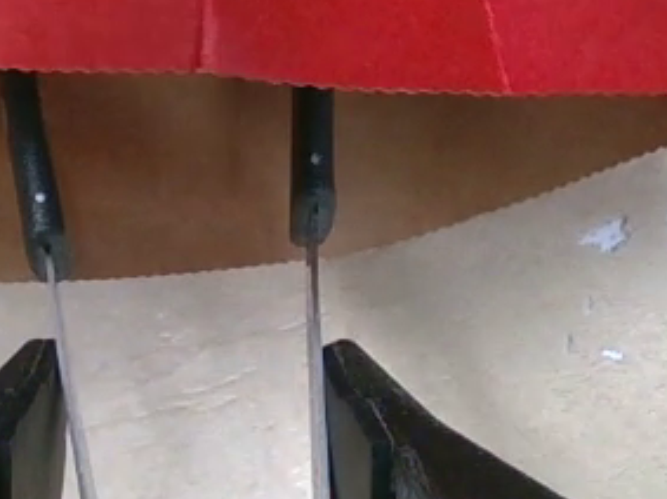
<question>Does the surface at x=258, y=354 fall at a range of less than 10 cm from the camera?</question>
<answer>No</answer>
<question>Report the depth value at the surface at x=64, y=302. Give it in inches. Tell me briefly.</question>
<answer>Measured from the camera, the surface at x=64, y=302 is 9.1 in away.</answer>
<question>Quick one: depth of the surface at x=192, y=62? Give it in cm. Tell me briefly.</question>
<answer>The surface at x=192, y=62 sits 11.0 cm from the camera.</answer>
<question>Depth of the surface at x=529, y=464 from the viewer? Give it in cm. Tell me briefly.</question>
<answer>Seen from the camera, the surface at x=529, y=464 lies at a depth of 20.5 cm.</answer>
